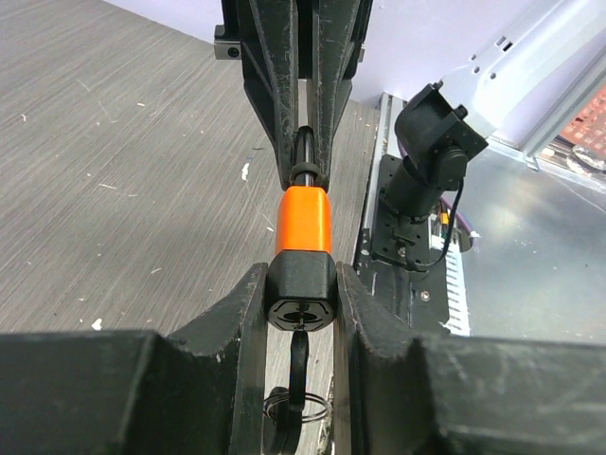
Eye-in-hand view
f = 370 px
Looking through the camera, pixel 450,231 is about 18 inches away.
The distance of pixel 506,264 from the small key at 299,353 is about 17 inches.
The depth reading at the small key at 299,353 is 5 inches.
